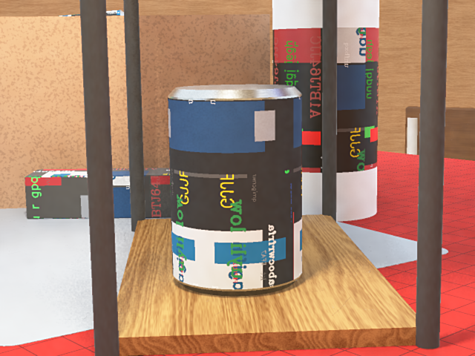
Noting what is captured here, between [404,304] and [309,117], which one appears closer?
[404,304]

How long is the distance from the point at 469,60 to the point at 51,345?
3615mm

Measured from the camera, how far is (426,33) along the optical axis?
36.6 centimetres

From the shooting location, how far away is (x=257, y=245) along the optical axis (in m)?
0.436

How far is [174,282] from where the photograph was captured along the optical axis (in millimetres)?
471

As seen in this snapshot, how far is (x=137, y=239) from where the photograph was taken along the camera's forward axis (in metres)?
0.579

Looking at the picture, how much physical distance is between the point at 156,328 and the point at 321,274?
12.6 cm

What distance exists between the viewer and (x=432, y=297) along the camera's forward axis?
1.255 feet

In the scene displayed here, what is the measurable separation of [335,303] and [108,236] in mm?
129

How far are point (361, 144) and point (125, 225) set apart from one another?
0.202 m

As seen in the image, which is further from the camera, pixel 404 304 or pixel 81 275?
pixel 81 275

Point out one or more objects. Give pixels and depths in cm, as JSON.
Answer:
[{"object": "can", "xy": [236, 188], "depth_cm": 42.9}]

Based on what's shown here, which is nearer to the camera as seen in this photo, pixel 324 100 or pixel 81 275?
pixel 81 275

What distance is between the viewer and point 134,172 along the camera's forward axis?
63.5 centimetres

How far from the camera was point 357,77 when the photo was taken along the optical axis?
65.8 cm

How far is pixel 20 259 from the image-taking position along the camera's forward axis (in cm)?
56.4

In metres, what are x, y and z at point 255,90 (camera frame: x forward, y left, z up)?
(0.427, -0.009, 0.045)

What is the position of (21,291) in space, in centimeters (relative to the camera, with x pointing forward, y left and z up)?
(48.7, 12.7, -6.7)
